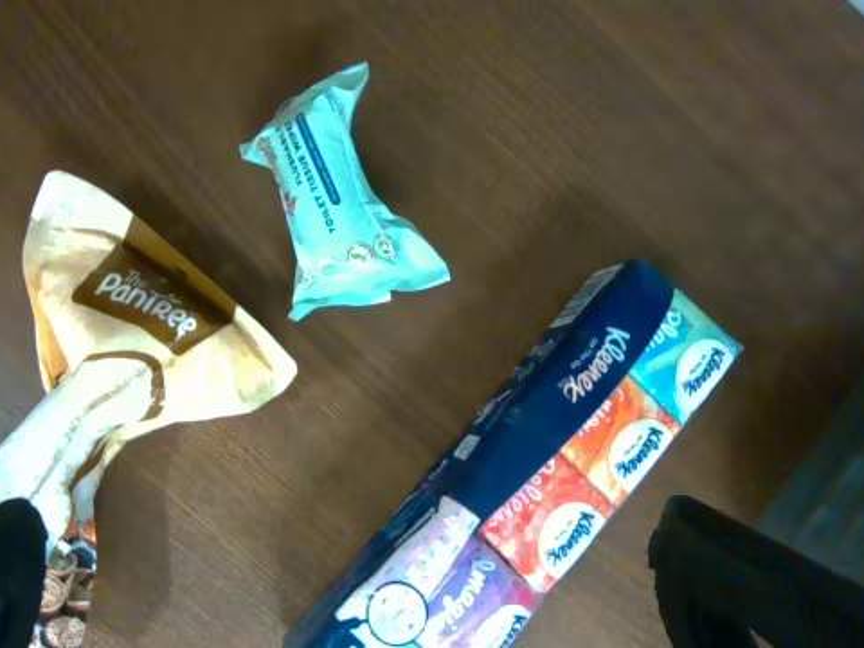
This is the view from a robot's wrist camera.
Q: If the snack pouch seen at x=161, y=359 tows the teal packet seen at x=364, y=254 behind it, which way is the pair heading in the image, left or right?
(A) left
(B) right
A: A
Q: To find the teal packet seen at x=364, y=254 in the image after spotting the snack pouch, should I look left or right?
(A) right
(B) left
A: A
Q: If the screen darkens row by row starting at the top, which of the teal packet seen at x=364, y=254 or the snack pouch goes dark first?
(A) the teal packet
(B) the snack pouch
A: A
